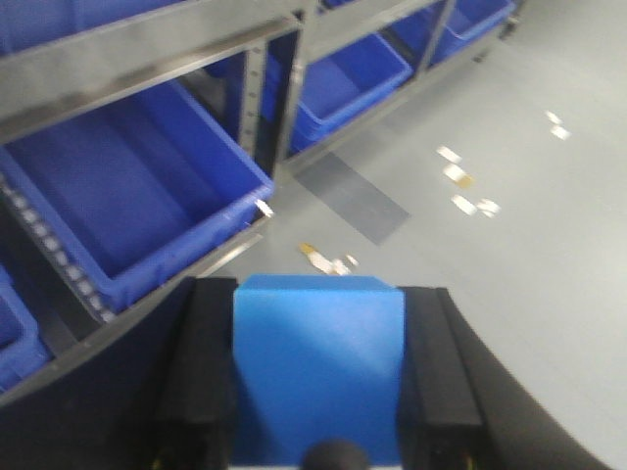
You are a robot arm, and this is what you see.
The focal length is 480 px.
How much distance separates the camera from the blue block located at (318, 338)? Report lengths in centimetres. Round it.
10 centimetres
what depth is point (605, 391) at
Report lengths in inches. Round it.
49 inches
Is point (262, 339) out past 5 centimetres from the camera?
yes
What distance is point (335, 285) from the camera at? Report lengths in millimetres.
104 millimetres
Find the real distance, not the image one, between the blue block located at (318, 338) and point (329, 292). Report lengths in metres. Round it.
0.01 metres
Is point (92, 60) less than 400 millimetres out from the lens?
no
